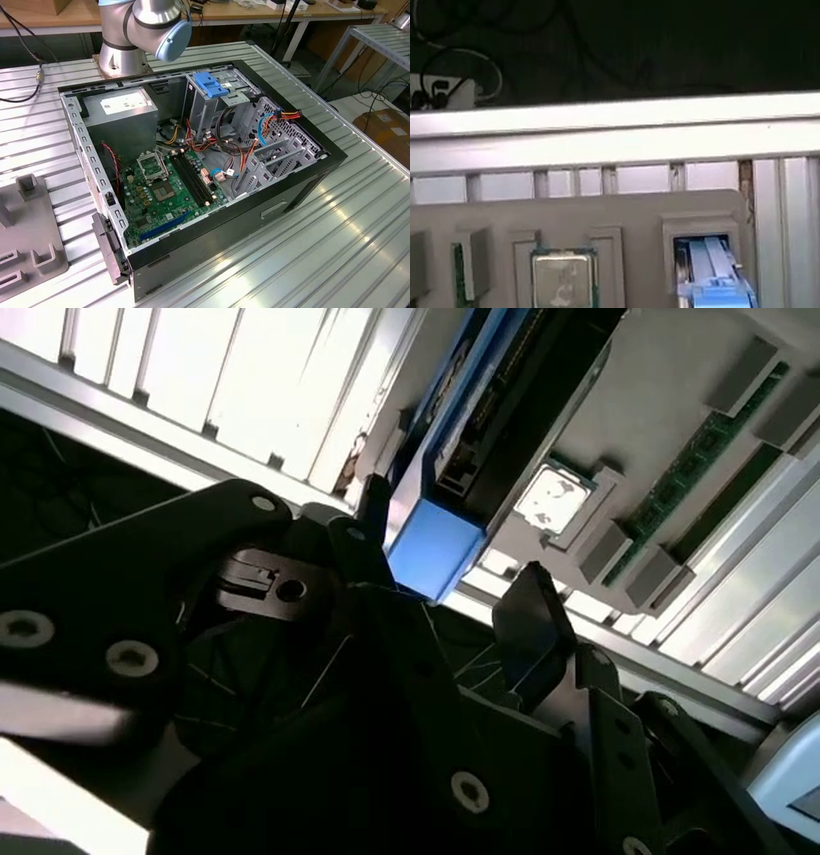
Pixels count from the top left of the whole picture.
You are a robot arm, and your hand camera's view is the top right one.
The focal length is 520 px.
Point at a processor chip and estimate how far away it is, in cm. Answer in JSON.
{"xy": [562, 282], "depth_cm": 28.3}
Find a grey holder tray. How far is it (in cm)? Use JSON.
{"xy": [638, 216], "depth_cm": 29.5}
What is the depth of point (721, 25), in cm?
112.8
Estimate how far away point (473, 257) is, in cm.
27.4
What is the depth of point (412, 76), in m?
1.106
